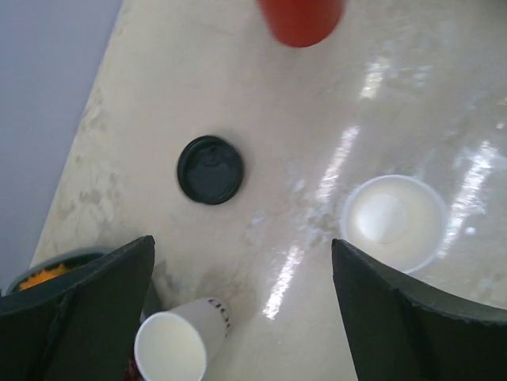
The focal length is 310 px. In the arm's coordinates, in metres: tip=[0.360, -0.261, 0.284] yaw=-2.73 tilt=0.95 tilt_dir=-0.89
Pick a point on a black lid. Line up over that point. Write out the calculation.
Black lid: pixel (210, 164)
Going straight down, the gripper lands at: (320, 223)
Error right in the picture ≈ -0.144 m
Error up in the picture ≈ 0.078 m
Picture right, in the arm's axes = (cos(yaw), sin(yaw)) = (cos(-2.73), sin(-2.73)) = (-0.916, -0.400)
Picture up, in the arm's axes = (-sin(yaw), cos(yaw)) = (0.400, -0.916)
Move = error right × picture right + error up × picture up = -0.144 × (-0.916, -0.400) + 0.078 × (0.400, -0.916) = (0.163, -0.014) m
Target = tip + move = (0.360, -0.261) + (0.163, -0.014) = (0.523, -0.275) m
Distance to move = √(0.163² + (-0.014)²) = 0.164 m
Lined up before moving (within 0.02 m)? 0.164 ≥ 0.02, so no
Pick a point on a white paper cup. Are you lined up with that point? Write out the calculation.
White paper cup: pixel (178, 340)
Going straight down, the gripper lands at: (320, 223)
Error right in the picture ≈ -0.141 m
Error up in the picture ≈ -0.129 m
Picture right, in the arm's axes = (cos(yaw), sin(yaw)) = (cos(-2.73), sin(-2.73)) = (-0.916, -0.400)
Picture up, in the arm's axes = (-sin(yaw), cos(yaw)) = (0.400, -0.916)
Move = error right × picture right + error up × picture up = -0.141 × (-0.916, -0.400) + (-0.129) × (0.400, -0.916) = (0.078, 0.175) m
Target = tip + move = (0.360, -0.261) + (0.078, 0.175) = (0.438, -0.086) m
Distance to move = √(0.078² + 0.175²) = 0.192 m
Lined up (within 0.02 m)? 0.192 ≥ 0.02, so no
